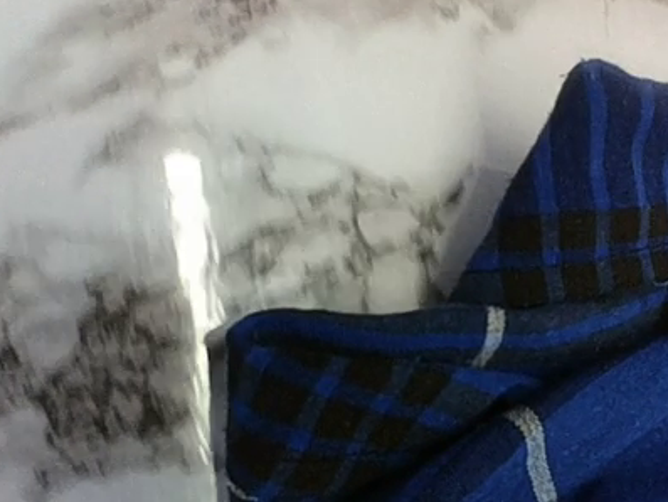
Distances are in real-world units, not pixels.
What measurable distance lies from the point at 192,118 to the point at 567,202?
0.073 meters

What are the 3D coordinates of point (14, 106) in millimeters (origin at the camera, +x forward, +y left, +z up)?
(86, 56, 26)

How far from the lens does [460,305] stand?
0.106 m

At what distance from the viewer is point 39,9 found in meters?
0.090

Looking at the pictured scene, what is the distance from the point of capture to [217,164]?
3.81 inches

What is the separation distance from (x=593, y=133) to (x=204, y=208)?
78mm

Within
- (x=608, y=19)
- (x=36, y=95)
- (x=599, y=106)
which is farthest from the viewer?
(x=608, y=19)

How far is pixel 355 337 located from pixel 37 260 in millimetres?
54

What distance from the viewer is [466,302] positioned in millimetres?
105

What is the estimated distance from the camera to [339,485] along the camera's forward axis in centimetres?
8.8

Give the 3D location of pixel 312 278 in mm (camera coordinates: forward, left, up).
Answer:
(99, 4, -5)

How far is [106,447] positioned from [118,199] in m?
0.040

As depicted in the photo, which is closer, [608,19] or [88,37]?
[88,37]

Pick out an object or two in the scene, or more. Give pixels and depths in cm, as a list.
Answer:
- blue shirt [655, 443]: 9.3 cm

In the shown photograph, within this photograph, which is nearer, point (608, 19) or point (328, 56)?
point (328, 56)

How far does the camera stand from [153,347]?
0.292 ft

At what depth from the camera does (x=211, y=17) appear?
0.100 metres

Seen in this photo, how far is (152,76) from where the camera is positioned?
9.5cm
